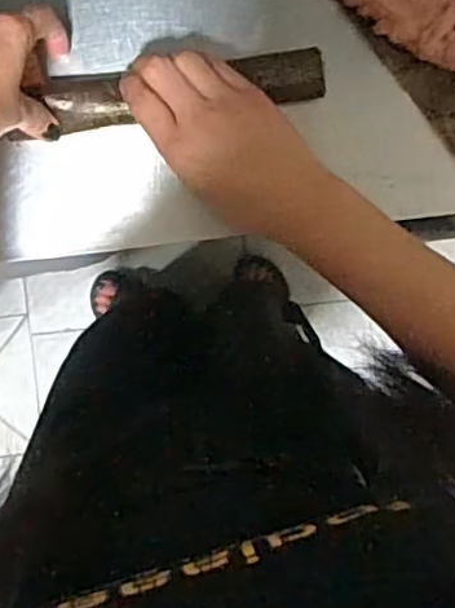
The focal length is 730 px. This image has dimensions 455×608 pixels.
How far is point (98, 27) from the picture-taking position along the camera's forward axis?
18.08 inches

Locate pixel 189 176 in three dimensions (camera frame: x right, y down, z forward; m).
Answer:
(-0.021, -0.072, 0.398)

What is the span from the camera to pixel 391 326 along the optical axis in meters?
0.399

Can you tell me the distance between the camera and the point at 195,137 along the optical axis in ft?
1.289

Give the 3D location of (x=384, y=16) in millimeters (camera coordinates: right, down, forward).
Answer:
(102, -187, 452)

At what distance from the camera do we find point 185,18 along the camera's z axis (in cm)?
46.3

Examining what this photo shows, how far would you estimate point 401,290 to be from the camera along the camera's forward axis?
39.7 centimetres

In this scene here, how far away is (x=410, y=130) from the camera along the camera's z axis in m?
0.484

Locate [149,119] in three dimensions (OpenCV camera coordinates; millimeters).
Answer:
(-44, -105, 402)

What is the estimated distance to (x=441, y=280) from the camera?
15.57 inches

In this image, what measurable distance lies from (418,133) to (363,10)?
9.0 centimetres

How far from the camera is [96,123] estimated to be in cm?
45.0

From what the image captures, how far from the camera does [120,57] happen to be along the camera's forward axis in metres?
0.463
